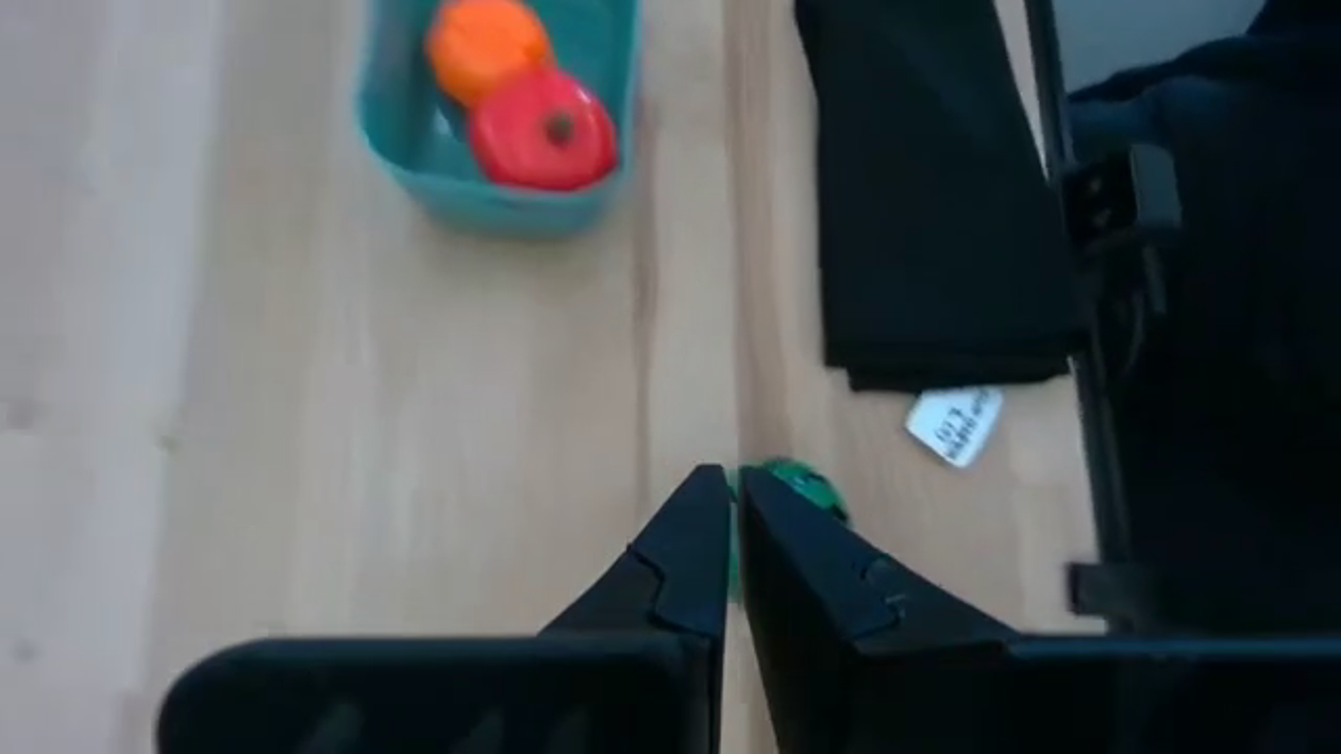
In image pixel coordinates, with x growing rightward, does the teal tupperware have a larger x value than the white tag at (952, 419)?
No
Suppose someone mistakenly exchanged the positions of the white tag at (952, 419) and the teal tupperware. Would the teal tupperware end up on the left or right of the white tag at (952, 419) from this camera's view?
Right
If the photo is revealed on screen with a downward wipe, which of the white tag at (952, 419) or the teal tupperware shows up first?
The teal tupperware
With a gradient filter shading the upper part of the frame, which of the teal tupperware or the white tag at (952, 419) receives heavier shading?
The teal tupperware
